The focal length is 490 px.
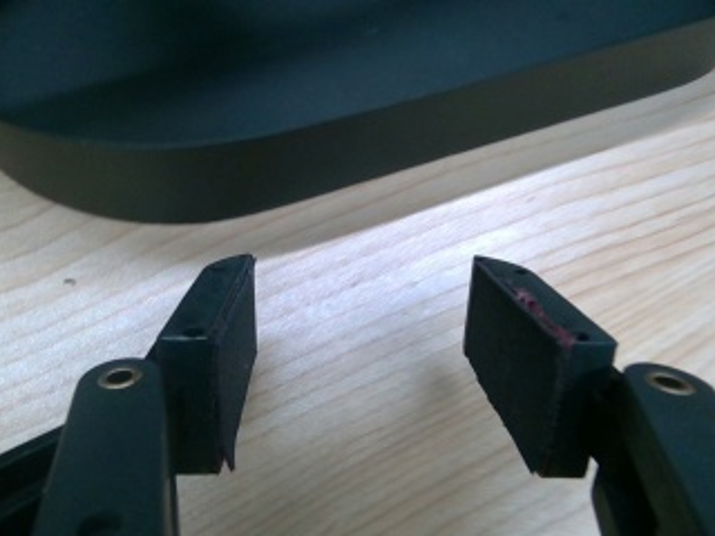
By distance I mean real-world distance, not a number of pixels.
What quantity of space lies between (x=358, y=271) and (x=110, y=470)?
0.274ft

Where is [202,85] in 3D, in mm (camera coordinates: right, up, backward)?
(-49, 58, -150)

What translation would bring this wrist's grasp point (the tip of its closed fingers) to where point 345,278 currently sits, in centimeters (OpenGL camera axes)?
(-0.3, 0.5, -1.0)

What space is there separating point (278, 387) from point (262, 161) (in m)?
0.052

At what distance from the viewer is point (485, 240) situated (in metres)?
0.135

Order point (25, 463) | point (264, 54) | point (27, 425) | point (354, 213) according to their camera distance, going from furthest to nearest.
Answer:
point (264, 54), point (354, 213), point (27, 425), point (25, 463)

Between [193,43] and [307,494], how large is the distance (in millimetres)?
143

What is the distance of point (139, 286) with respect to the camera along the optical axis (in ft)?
0.379

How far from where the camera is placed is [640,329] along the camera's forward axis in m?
0.127

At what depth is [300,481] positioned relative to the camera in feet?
0.328

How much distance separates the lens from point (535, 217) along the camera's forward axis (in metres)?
0.141

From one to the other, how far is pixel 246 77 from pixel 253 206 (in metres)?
0.054

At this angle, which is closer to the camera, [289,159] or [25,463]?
[25,463]

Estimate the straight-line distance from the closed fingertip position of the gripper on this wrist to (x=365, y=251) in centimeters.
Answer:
1.9

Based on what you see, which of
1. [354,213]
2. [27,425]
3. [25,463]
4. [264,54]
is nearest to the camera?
[25,463]

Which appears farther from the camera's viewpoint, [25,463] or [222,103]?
[222,103]

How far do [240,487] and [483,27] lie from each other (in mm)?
169

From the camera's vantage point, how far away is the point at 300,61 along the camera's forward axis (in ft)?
0.524

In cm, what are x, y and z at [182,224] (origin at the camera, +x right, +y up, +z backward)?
(-4.7, 1.2, -12.5)

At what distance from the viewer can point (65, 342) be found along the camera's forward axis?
0.107 metres

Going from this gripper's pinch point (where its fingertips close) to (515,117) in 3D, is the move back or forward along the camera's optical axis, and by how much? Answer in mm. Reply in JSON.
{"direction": "forward", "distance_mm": 30}

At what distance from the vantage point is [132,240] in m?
0.121

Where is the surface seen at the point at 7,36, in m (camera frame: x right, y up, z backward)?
(-0.116, 0.077, -0.150)

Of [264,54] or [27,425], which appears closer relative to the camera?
[27,425]

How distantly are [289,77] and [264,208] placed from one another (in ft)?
0.175

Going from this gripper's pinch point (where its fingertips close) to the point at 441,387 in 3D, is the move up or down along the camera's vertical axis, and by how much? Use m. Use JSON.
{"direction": "down", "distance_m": 0.020}

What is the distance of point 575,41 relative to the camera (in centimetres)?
18.0
